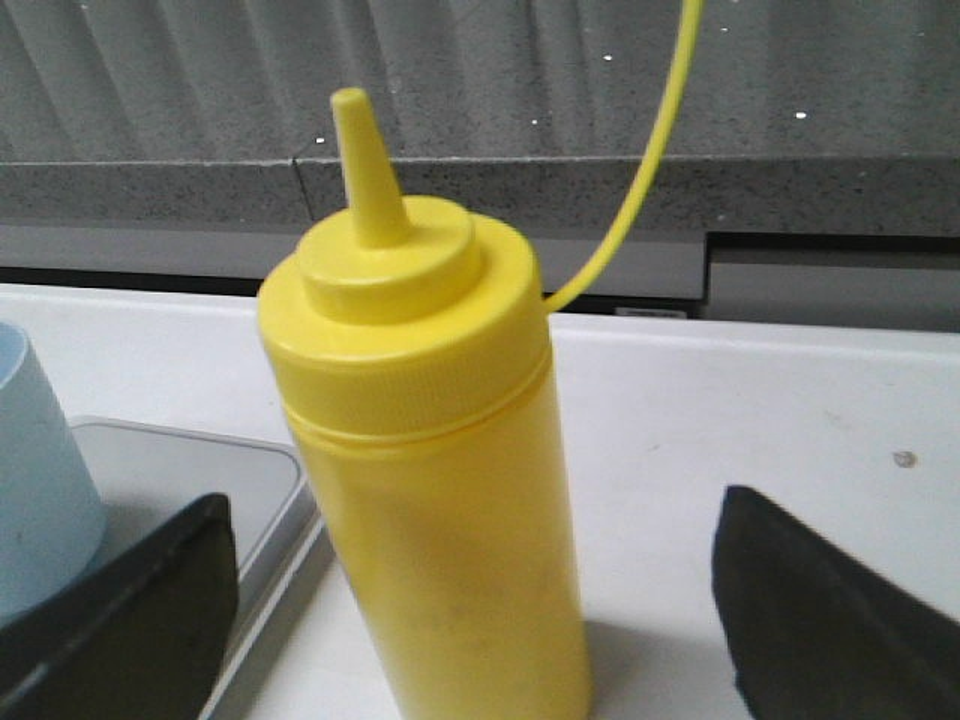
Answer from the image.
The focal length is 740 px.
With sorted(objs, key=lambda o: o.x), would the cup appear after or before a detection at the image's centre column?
before
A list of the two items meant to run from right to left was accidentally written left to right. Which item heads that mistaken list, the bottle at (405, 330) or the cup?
the cup
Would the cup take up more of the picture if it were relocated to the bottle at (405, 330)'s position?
yes
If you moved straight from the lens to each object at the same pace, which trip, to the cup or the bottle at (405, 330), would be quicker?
the bottle
